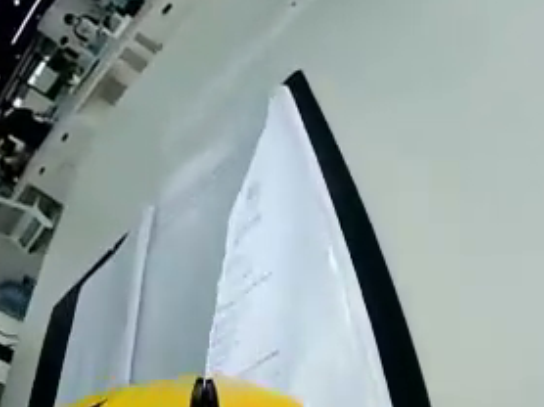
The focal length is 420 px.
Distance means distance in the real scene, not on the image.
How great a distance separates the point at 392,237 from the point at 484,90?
0.304 feet

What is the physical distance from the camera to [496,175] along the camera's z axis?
16.8cm

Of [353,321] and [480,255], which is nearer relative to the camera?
[480,255]

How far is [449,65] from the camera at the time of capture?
0.221 m

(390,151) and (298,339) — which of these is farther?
(390,151)

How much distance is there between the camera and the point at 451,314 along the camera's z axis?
15.2 centimetres

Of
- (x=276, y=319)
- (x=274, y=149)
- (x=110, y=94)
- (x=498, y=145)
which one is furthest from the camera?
(x=110, y=94)

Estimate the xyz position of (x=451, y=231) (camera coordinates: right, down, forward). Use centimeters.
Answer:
(8.0, 1.2, 17.2)

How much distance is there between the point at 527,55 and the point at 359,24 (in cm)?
17.3

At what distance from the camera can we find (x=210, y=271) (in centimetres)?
27.5

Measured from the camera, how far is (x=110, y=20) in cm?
513.1

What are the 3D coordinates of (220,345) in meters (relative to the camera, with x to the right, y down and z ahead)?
(-0.027, 0.080, 0.223)

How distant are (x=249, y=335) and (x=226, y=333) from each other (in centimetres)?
2.1

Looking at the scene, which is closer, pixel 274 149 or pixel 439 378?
pixel 439 378

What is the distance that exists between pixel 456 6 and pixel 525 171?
0.144 metres

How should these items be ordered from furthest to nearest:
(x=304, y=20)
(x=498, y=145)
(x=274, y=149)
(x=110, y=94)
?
(x=110, y=94) > (x=304, y=20) > (x=274, y=149) > (x=498, y=145)

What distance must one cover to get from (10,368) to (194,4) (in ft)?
6.948

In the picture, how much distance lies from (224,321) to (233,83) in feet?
1.034

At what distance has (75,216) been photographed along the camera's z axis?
749 millimetres

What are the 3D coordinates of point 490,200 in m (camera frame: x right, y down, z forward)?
(0.097, -0.001, 0.164)

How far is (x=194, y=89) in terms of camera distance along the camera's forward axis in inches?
22.66

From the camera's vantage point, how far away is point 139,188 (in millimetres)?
522

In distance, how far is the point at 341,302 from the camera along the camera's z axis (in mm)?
186
